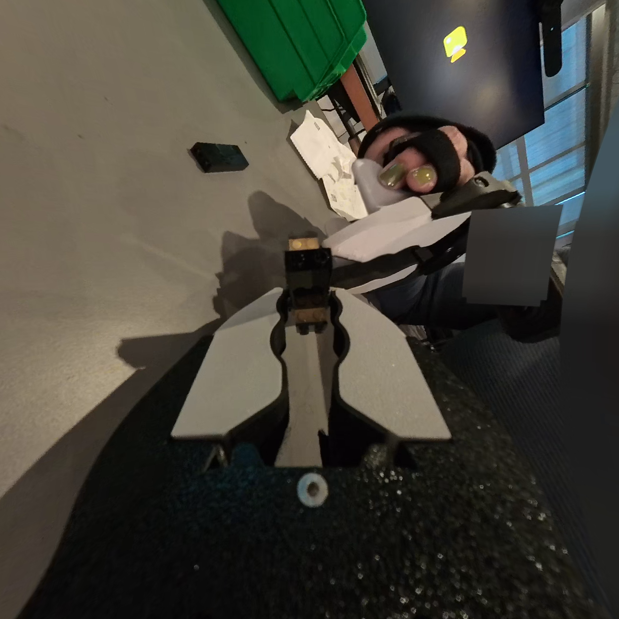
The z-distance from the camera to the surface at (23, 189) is 0.090 m.
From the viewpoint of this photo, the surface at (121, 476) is 0.055 m away.
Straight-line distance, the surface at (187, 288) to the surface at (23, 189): 0.063 m.
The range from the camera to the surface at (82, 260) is 0.096 m.
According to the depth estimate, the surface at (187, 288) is 0.129 m from the camera.
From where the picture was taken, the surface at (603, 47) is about 2.658 m away.
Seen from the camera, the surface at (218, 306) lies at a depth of 0.141 m.
